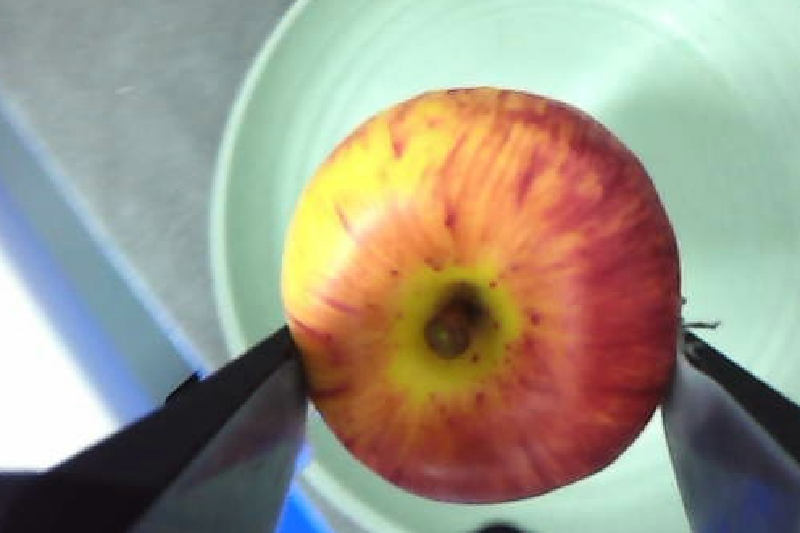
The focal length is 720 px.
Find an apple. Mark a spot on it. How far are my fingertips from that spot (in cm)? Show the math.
Where the fingertips would meet: pixel (488, 340), depth ≈ 13.4 cm
Apple: pixel (481, 267), depth ≈ 10.6 cm
Forward = object depth − fingertip depth = 10.6 − 13.4 = -2.8 cm
Right of the fingertips ≈ -0.1 cm
Down from the fingertips ≈ -1.6 cm
Straight-line distance = √(forward² + right² + down²) = √((-2.8)² + (-0.1)² + (-1.6)²) = 3.2 cm
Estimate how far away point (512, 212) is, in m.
0.10
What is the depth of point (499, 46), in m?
0.23
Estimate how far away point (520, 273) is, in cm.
10.4
